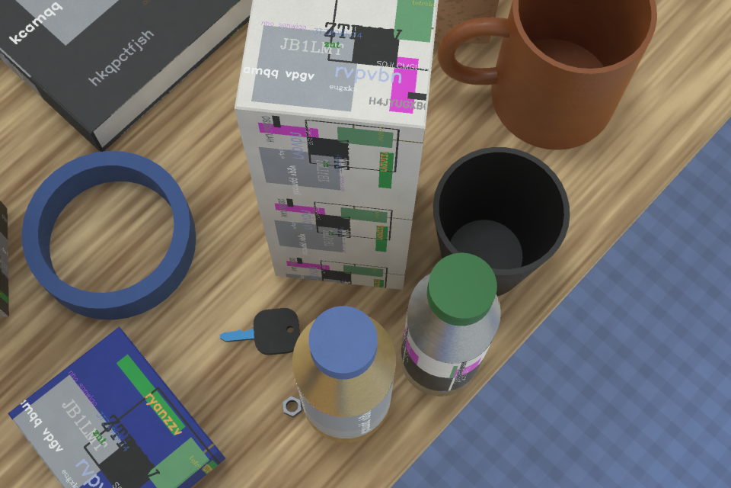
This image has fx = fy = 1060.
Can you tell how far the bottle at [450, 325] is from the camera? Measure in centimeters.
47.7 centimeters
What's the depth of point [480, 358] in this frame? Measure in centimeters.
52.6 centimeters
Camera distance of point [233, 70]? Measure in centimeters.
65.5 centimeters
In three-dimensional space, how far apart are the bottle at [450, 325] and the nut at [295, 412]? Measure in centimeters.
14.1 centimeters
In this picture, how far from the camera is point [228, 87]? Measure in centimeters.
65.1 centimeters
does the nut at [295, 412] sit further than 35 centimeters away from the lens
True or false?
True
